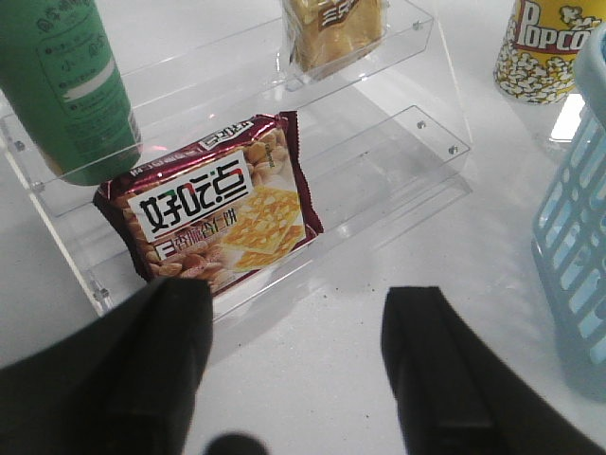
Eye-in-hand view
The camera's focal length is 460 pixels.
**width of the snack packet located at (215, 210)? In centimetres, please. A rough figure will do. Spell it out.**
Fourteen centimetres.

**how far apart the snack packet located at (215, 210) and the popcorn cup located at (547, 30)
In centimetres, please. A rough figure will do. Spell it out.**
Thirty-eight centimetres.

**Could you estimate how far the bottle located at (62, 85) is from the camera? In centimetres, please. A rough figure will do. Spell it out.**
Twenty-six centimetres.

